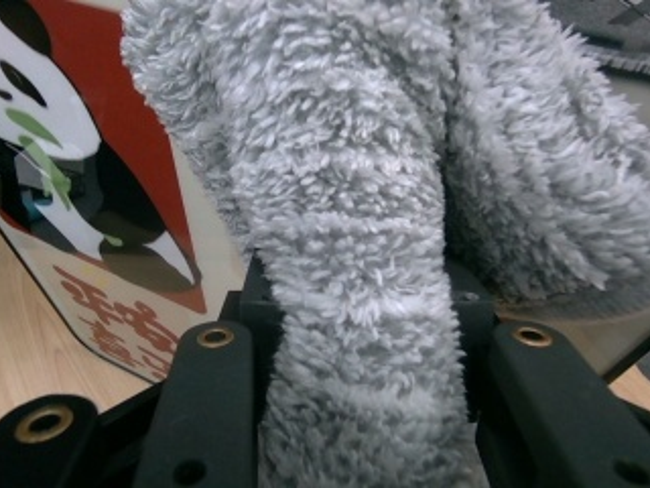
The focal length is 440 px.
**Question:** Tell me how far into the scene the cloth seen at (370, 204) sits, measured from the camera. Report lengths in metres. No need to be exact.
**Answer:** It's roughly 0.07 metres from the lens.

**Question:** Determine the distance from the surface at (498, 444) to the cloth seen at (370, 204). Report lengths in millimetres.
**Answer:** They're about 43 millimetres apart.

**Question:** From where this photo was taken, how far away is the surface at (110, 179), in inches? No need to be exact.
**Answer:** The surface at (110, 179) sits about 7 inches away.

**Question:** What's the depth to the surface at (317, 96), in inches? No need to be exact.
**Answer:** Roughly 3 inches from the viewpoint.

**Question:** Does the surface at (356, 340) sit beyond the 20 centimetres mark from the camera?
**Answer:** No

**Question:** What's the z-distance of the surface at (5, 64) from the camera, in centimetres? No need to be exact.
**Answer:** The camera is 15 centimetres from the surface at (5, 64).

